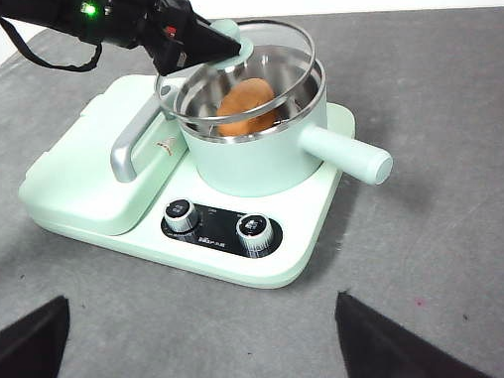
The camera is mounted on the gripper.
1. Does the orange-brown potato lie on the left-hand or right-hand side of the gripper?
Right
2. In the camera's picture, would you move the gripper up or down to point at the orange-brown potato?
Up
3. I need the approach-axis distance from the fingertips to the orange-brown potato.
Around 35.6 cm
